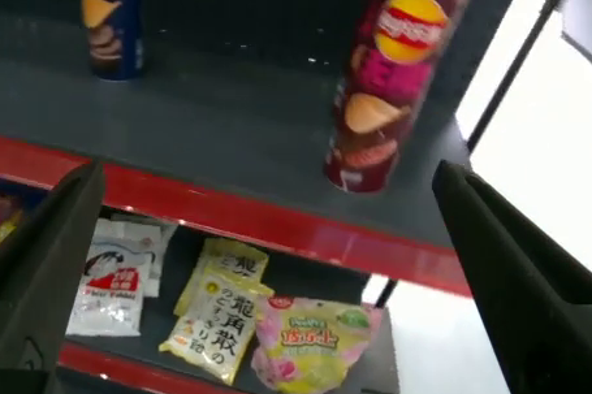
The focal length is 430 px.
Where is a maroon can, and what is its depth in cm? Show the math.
Location: (390, 79)
Opposite edges: (354, 47), (428, 82)
Size in pixels = √((428 - 354)² + (82 - 47)²) = 82 px
Real size ≈ 6.2 cm
Distance = focal length · real size / size in pixels = 430 · 6.2 / 82 = 32.5 cm
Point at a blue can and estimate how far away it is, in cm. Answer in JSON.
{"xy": [108, 14], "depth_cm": 47.1}
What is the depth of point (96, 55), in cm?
50.7
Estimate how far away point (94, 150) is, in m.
0.41
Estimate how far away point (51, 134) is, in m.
0.43
